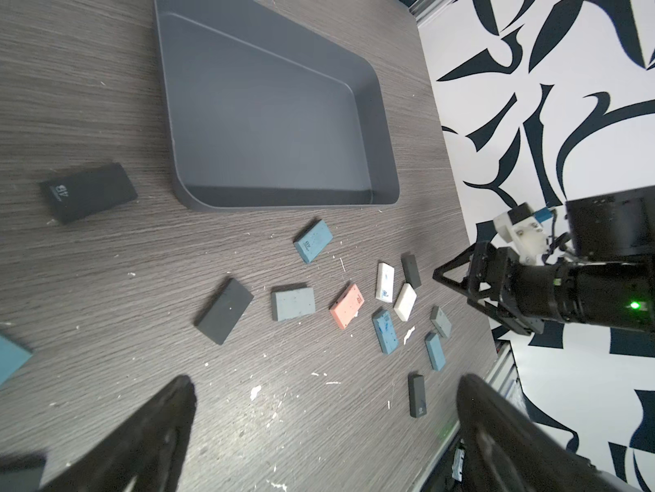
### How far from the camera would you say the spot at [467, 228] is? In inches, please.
26.1

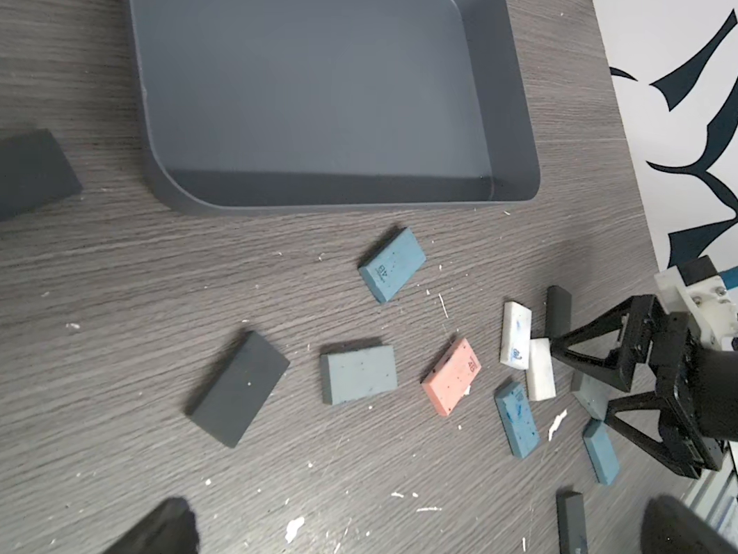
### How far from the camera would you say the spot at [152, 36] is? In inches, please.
9.2

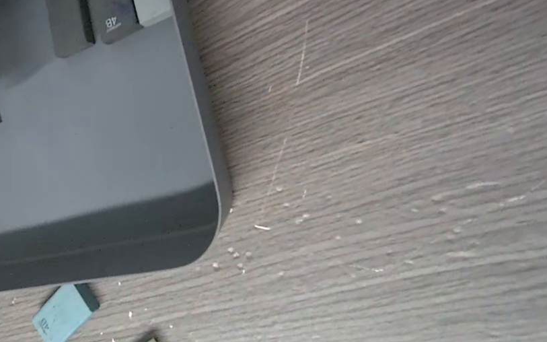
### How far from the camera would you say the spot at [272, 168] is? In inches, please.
9.3

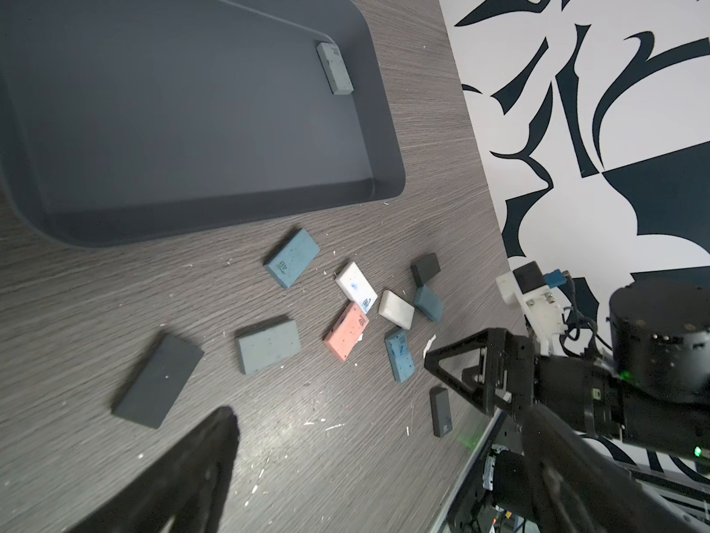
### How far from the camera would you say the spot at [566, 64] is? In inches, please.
17.9

